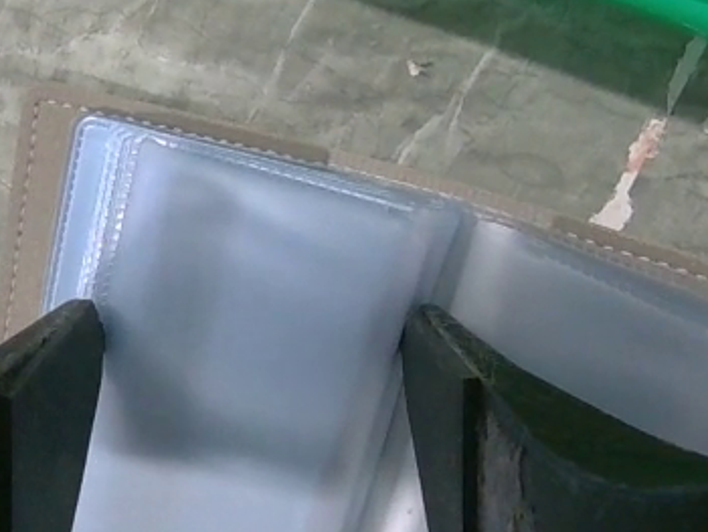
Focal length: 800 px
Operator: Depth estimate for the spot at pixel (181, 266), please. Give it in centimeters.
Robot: About 14.9 centimetres.
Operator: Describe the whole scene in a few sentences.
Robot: An open holder with a brownish, stitched cover and clear plastic sleeves lies on a mottled grey-green surface with pale streaks. Two dark gripper fingers reach in from the bottom of the view. Part of something bright green shows in the top right corner.
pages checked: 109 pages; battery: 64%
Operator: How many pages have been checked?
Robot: 109 pages
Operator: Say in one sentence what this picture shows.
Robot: A gripper with two dark fingers is over an open holder with clear plastic sleeves, which lies on a worn, grey-green surface.
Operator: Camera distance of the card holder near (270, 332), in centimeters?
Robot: Depth: 15.2 centimetres.
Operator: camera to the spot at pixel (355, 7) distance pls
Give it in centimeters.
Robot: Maybe 14.2 centimetres.
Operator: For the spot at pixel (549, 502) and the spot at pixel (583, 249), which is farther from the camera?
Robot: Farther: the spot at pixel (583, 249)
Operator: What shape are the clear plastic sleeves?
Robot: They are rectangular with rounded corners.
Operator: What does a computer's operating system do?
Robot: It manages the computer's hardware and lets other programs run.
